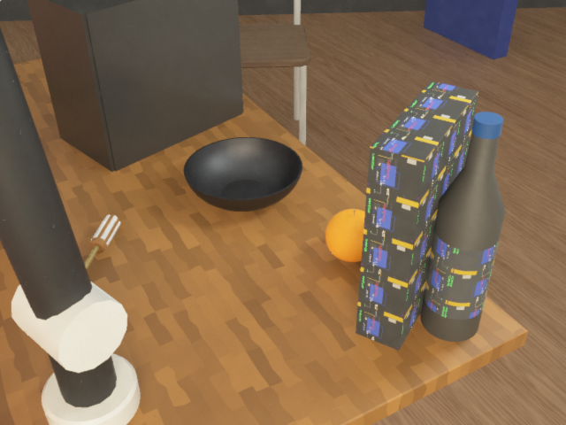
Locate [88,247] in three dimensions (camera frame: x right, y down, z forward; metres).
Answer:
(-0.300, 0.054, 1.000)

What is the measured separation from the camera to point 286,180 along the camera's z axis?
1113mm

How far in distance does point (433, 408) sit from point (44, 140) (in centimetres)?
118.6

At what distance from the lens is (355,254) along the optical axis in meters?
0.93

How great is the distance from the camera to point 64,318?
0.62 metres

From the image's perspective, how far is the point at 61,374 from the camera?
2.253 feet

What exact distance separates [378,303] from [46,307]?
0.39 meters

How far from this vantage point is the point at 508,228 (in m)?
2.36

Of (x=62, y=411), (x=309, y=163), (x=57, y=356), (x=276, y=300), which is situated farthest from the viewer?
(x=309, y=163)

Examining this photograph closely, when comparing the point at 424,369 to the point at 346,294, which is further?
the point at 346,294

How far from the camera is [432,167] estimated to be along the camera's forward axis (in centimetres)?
69.7

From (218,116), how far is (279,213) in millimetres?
337

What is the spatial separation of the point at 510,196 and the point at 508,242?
0.30 meters

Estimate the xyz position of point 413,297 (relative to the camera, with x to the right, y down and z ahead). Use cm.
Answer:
(16.2, 10.5, 80.4)

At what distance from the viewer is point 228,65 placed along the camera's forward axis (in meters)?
1.27

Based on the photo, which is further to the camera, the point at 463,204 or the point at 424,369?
the point at 424,369

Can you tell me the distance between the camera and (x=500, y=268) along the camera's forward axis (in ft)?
7.17
